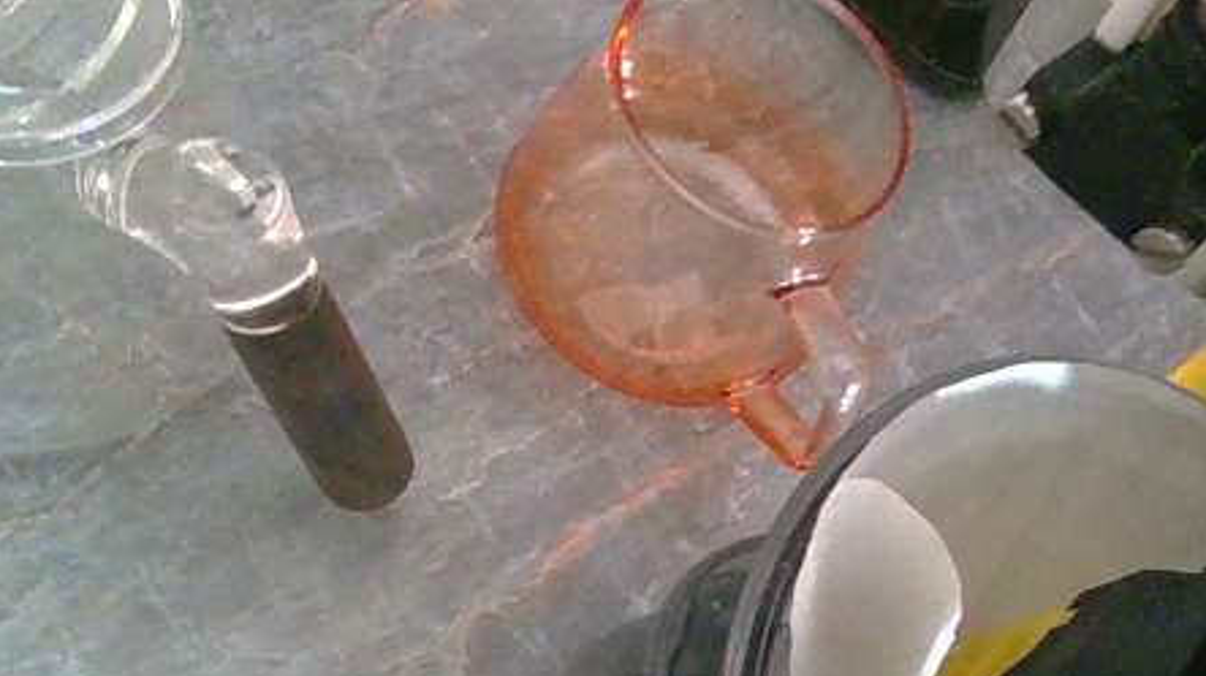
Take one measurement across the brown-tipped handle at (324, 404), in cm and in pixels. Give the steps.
Physical size ≈ 2.0 cm
Edge pixels: (283, 425), (375, 378)
Size in pixels = √((375 − 283)² + (425 − 378)²) = 103 px
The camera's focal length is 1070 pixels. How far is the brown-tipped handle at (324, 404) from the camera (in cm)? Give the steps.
Distance = focal length × physical size / size in pixels = 1070 × 2.0 / 103 = 20.8 cm
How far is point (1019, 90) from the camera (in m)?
0.11
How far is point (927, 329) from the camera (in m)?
0.35
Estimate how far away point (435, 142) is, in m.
0.31
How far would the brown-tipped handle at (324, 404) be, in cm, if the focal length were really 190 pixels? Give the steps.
Distance = focal length × physical size / size in pixels = 190 × 2.0 / 103 = 3.7 cm
